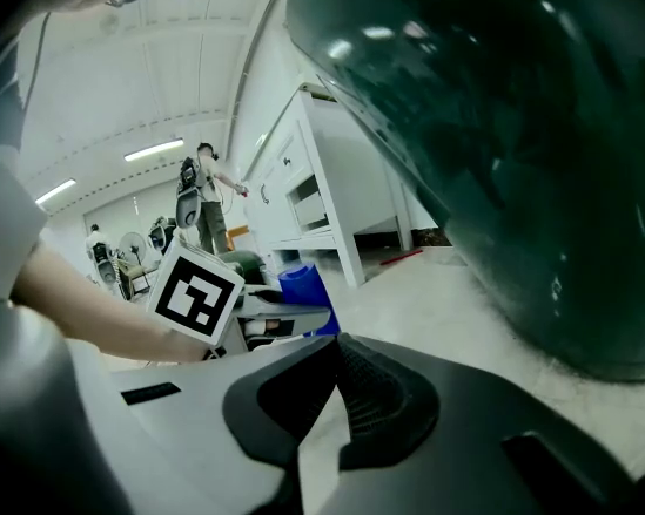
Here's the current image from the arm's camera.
Q1. Check whether the distance from the camera to the spot at pixel [223, 155] is below 8 metres. Reply YES or NO.
A1. YES.

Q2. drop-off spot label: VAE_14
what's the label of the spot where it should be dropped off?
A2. the drop-off spot is labelled VAE_14.

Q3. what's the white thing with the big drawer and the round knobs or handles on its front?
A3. a white cabinet

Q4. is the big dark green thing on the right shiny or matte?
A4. shiny

Q5. Let me check the distance from the spot at pixel [247, 340] to the spot at [304, 288]. Measure in m.
A5. About 0.09 metres.

Q6. Could you estimate how far the spot at pixel [209, 116] is from the camera? Measure in m.
A6. About 2.51 metres.

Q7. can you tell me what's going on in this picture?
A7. a gripper is down near the floor of a bright white room, with a big green object close by, a white cabinet, and people wearing gear in the background.

Q8. Guess how far the spot at [304, 288] is from the lens. Measure in m.
A8. About 0.22 metres.

